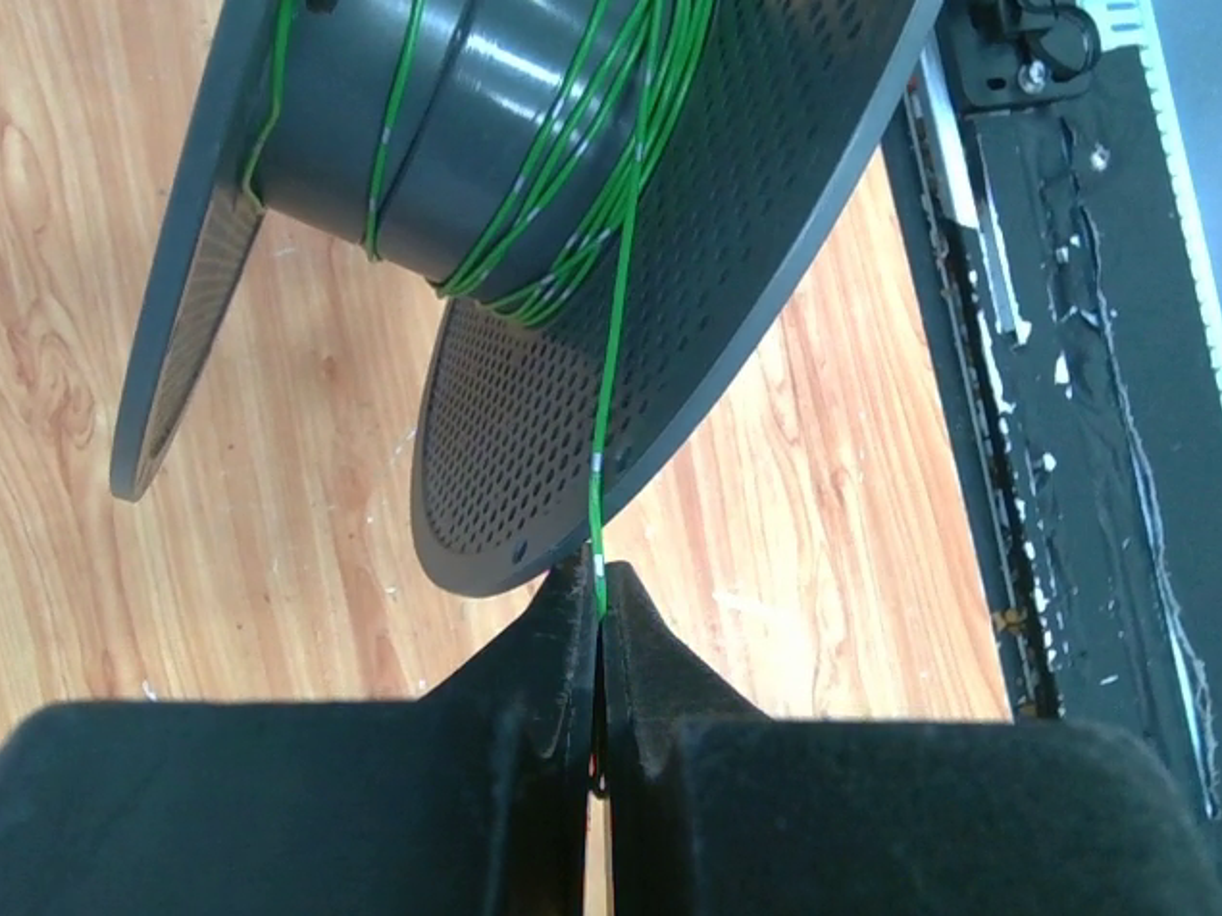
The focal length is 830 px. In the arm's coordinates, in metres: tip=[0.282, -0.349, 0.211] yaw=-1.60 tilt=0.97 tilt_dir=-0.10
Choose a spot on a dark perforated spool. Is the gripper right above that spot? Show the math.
Dark perforated spool: pixel (807, 62)
Where the gripper would land: (551, 558)
Offset right in the image ≈ 0.020 m
Offset up in the image ≈ 0.069 m
Image right, in the arm's axes = (cos(yaw), sin(yaw)) = (cos(-1.60), sin(-1.60)) = (-0.029, -1.000)
Image up, in the arm's axes = (-sin(yaw), cos(yaw)) = (1.000, -0.029)
Move = offset right × image right + offset up × image up = 0.020 × (-0.029, -1.000) + 0.069 × (1.000, -0.029) = (0.068, -0.022) m
Goal = tip + move = (0.282, -0.349) + (0.068, -0.022) = (0.350, -0.371) m
Distance to move = √(0.068² + (-0.022)²) = 0.071 m
Lined up (within 0.02 m)? 0.071 ≥ 0.02, so no
